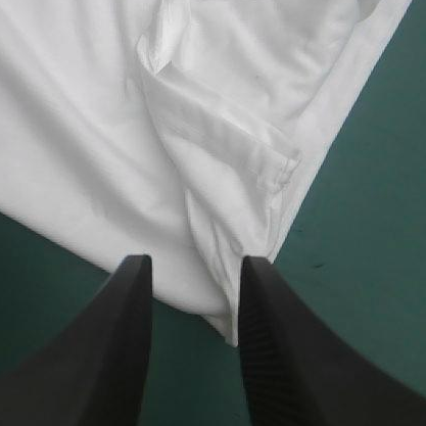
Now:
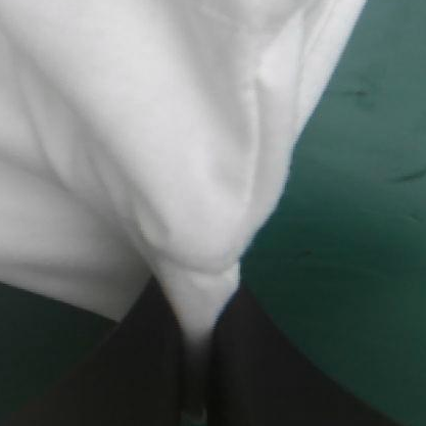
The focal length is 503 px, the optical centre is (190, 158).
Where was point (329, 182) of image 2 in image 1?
[287, 263]
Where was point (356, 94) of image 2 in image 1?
[298, 231]
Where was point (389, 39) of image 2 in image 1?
[310, 214]
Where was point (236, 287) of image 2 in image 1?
on the gripper
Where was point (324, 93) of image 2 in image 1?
[287, 229]
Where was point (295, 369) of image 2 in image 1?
on the gripper
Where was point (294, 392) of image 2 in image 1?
on the gripper
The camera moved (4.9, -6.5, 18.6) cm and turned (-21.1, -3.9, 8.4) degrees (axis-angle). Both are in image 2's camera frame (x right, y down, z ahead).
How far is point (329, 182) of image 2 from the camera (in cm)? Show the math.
Same point in image 1: (287, 263)
Lens distortion: small
Without the rotation = (287, 263) rotated by (21.1, 3.9, -8.4) degrees = (324, 58)
Parallax in y = 58 - 182 = -124 px
Pixels from centre = 58 - 158 = -100 px
Depth = (focal length · move down - pixels from centre · move ahead) / parallax = (503 · (-6.5) - (-100) · 18.6) / (-124) = (-3269.5 - (-1860)) / (-124) = -1409.5 / (-124) = 11.4 cm
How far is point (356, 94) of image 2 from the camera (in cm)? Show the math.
Same point in image 1: (298, 231)
Lens distortion: small
Without the rotation = (298, 231) rotated by (21.1, 3.9, -8.4) degrees = (333, 23)
Parallax in y = 23 - 94 = -71 px
Pixels from centre = 23 - 158 = -135 px
Depth = (focal length · move down - pixels from centre · move ahead) / parallax = (503 · (-6.5) - (-135) · 18.6) / (-71) = (-3269.5 - (-2511)) / (-71) = -758.5 / (-71) = 10.7 cm
